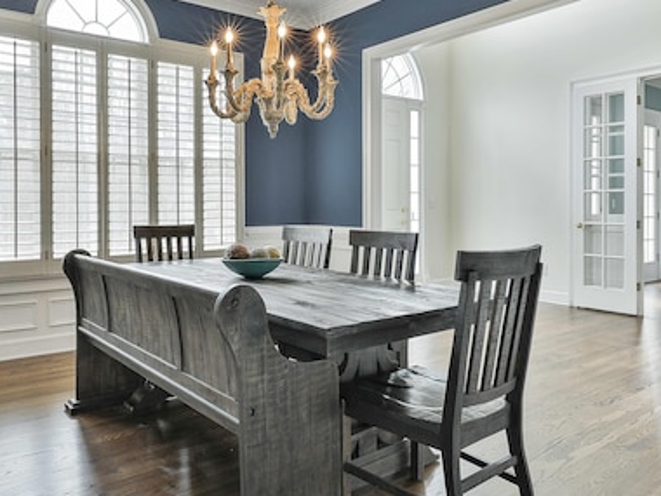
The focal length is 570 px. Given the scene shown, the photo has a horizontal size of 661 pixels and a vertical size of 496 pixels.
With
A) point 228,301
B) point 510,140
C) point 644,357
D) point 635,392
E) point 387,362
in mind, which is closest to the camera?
point 228,301

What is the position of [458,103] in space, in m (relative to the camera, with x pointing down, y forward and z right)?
(-1.84, 7.29, 1.59)

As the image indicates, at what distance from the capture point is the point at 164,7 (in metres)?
4.54

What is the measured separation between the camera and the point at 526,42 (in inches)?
258

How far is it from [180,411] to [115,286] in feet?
2.78

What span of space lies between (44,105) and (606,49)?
17.7 feet

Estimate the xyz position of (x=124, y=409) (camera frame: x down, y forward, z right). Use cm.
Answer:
(89, 307, -114)

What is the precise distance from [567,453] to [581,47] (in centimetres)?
477

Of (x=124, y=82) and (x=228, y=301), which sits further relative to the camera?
(x=124, y=82)

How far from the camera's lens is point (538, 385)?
12.2 feet

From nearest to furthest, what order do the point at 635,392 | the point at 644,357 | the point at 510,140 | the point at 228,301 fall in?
1. the point at 228,301
2. the point at 635,392
3. the point at 644,357
4. the point at 510,140

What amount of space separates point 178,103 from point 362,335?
3.37 meters

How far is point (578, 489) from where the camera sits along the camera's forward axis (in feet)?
8.06

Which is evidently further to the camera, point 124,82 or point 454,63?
point 454,63

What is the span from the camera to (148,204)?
4483mm

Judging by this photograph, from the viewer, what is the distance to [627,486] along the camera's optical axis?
8.20 feet

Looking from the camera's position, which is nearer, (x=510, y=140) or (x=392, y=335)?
(x=392, y=335)

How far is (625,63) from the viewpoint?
588cm

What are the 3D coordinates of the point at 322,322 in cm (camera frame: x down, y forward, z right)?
(24, 186, -3)

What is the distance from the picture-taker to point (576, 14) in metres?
6.13

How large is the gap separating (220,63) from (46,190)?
1.81 meters

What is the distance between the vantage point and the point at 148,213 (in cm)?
450

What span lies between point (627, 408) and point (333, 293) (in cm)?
198
